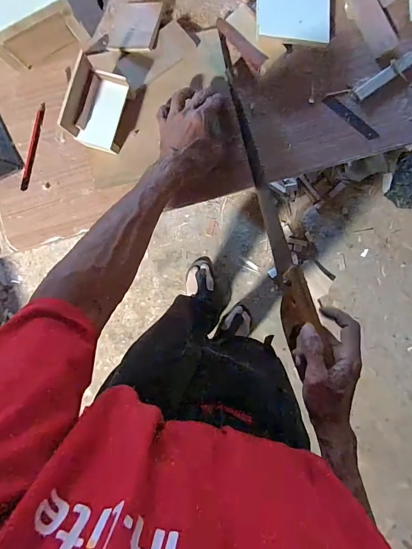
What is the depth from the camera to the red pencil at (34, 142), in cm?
53.5
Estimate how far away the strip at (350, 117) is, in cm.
54.2
